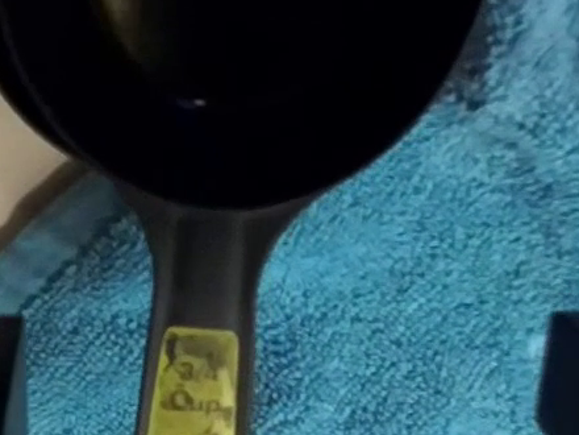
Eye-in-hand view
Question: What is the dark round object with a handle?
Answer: A measuring cup

Question: Tell me the distance from the viewpoint to the spot at [462, 186].
Answer: About 0.237 metres

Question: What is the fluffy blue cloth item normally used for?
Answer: Drying things

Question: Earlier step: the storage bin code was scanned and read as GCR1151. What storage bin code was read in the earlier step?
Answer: The storage bin code was GCR1151.

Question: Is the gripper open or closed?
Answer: The gripper is open, with its dark fingers far apart at the left and right edges.

Question: Looking at this photo, what's the depth of the spot at [527, 313]?
Answer: About 0.250 metres

Question: In this photo, does the yellow label at [195, 390] lie less than 0.5 metres from the point the shot was taken from? Reply YES or NO.
Answer: YES

